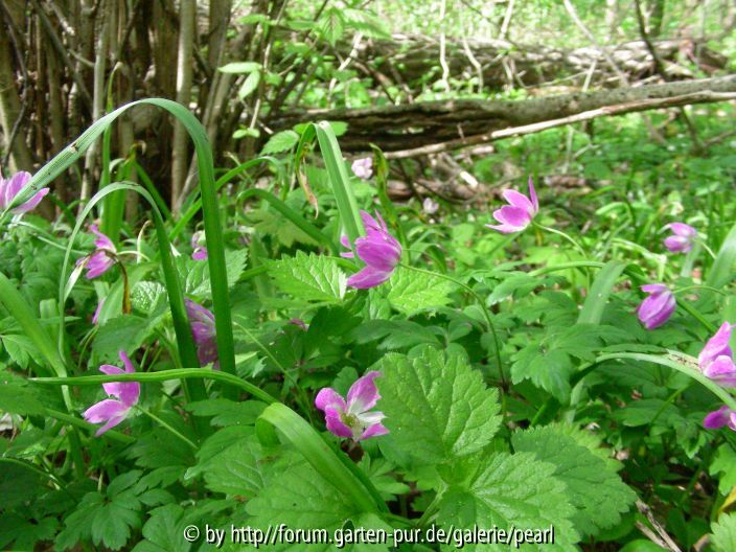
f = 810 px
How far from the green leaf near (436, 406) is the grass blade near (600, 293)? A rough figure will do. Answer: ~17 cm
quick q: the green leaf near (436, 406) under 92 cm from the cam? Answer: yes
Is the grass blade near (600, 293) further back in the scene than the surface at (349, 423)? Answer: yes
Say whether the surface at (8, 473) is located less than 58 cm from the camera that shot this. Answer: yes
